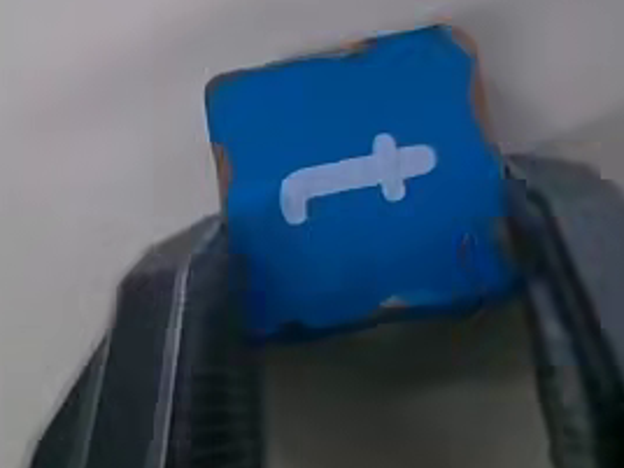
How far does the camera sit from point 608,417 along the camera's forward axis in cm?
6.4

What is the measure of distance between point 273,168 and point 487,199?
23 millimetres

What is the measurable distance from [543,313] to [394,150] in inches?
1.07

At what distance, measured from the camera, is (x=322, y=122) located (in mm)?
99

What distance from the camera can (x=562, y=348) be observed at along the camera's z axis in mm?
72

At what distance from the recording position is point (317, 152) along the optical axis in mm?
98

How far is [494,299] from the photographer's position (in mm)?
94

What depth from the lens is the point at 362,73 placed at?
0.328 feet

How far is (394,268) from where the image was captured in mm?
95

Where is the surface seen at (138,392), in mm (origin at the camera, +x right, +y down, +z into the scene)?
(-13, 12, 71)

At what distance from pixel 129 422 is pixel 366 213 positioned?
37mm

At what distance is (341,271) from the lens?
9.5cm

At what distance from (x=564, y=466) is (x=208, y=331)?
0.102 feet

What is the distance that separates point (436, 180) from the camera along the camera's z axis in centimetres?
9.6

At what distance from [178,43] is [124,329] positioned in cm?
5.6

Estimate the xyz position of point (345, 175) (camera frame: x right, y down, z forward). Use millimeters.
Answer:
(4, -6, 97)

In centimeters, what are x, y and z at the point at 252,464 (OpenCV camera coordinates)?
(-0.5, 2.1, 8.5)
